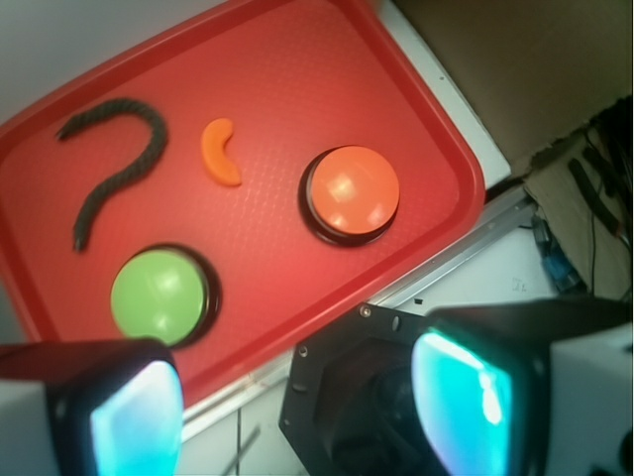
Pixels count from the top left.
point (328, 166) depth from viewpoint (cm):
25.3
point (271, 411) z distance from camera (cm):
26.2
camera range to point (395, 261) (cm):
27.2
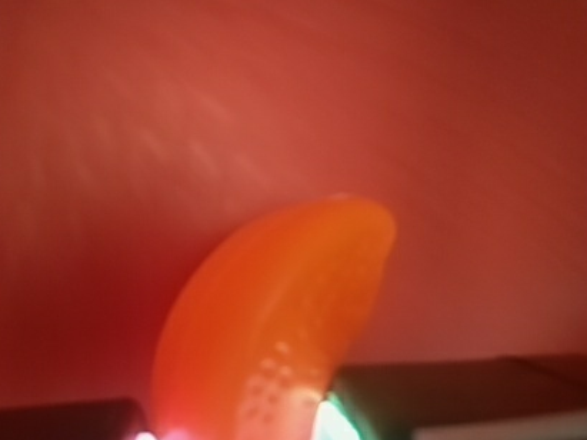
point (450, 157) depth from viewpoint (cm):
9.5
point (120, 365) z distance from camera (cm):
7.8
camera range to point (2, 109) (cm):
7.3
